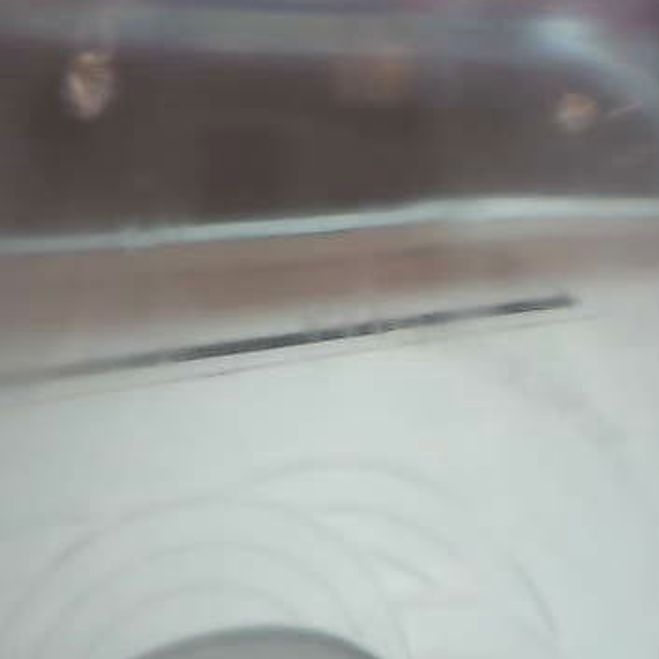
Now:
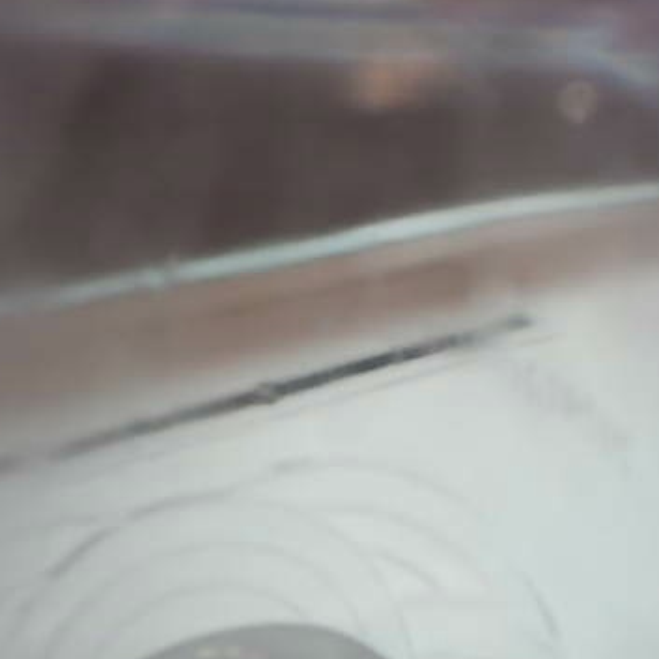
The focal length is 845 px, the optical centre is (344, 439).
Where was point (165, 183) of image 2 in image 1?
[237, 137]
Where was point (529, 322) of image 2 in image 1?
[572, 300]
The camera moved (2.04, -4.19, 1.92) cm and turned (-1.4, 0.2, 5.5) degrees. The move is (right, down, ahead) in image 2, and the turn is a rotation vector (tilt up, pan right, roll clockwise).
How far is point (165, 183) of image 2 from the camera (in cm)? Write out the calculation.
Same point in image 1: (237, 137)
Lens distortion: small
Corrected for the turn = (237, 137) rotated by (1.4, -0.2, -5.5) degrees = (203, 125)
Parallax in y = 125 - 183 = -58 px
Pixels from centre = 125 - 439 = -314 px
Depth = (focal length * move down - pixels from centre * move ahead) / parallax = (845 * (-4.19) - (-314) * 1.92) / (-58) = (-3540.55 - (-602.88)) / (-58) = -2937.67 / (-58) = 50.6 cm
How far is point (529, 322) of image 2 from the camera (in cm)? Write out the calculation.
Same point in image 1: (572, 300)
Lens distortion: small
Corrected for the turn = (572, 300) rotated by (1.4, -0.2, -5.5) degrees = (554, 258)
Parallax in y = 258 - 322 = -64 px
Pixels from centre = 258 - 439 = -181 px
Depth = (focal length * move down - pixels from centre * move ahead) / parallax = (845 * (-4.19) - (-181) * 1.92) / (-64) = (-3540.55 - (-347.52)) / (-64) = -3193.03 / (-64) = 49.9 cm
